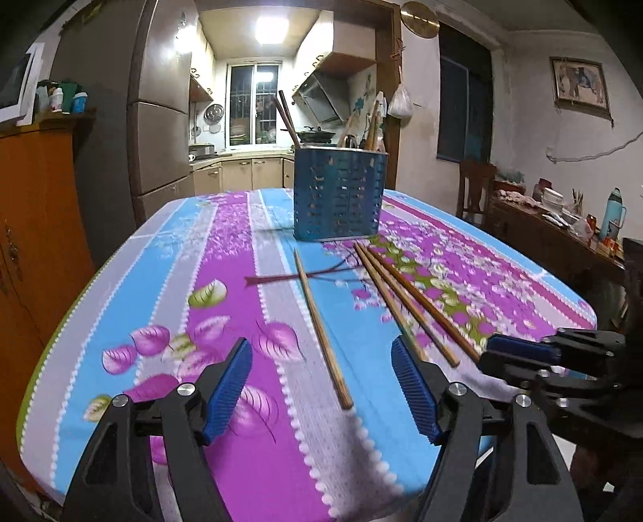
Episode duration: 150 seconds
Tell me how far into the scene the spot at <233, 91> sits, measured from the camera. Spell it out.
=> Two hundred seventy centimetres.
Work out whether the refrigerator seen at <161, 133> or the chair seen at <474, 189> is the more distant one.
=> The chair.
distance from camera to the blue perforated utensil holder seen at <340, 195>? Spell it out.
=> Thirty-five centimetres.
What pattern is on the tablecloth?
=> Flowers, leaves and stripes
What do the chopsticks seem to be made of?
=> Wood or bamboo
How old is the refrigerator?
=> Can't tell from the photo
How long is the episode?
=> 150 seconds
